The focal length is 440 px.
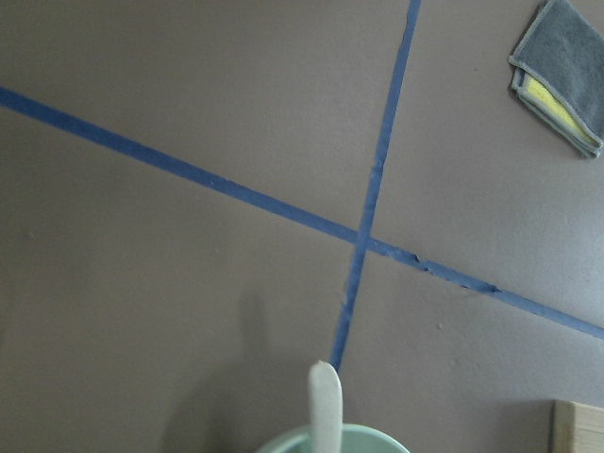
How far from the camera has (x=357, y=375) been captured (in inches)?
11.95

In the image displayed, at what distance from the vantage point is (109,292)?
0.251m

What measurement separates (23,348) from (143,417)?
0.075 m

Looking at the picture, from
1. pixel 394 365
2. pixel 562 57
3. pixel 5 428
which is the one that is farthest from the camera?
pixel 562 57

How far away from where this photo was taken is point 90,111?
261 millimetres

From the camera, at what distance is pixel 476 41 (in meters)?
0.394

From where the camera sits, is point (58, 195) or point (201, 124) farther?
point (201, 124)

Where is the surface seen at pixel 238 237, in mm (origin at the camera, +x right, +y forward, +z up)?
(-42, 285, -5)

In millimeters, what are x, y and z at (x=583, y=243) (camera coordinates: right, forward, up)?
(265, 413, -13)

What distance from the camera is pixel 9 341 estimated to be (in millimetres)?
230

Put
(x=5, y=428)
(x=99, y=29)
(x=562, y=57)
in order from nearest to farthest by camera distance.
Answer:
(x=5, y=428) → (x=99, y=29) → (x=562, y=57)

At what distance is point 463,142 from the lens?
0.371m

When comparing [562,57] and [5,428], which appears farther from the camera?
[562,57]

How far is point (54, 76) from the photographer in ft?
0.840

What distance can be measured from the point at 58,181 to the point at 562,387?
16.41 inches

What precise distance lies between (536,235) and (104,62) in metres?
0.367

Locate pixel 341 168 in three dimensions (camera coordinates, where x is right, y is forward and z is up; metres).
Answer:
(0.028, 0.322, 0.044)

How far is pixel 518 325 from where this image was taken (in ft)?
1.203

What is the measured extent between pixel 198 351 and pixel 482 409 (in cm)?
22.6

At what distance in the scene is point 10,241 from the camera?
23.6cm

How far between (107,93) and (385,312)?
235 mm

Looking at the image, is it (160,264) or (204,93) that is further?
(204,93)

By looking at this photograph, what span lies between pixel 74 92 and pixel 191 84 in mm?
70
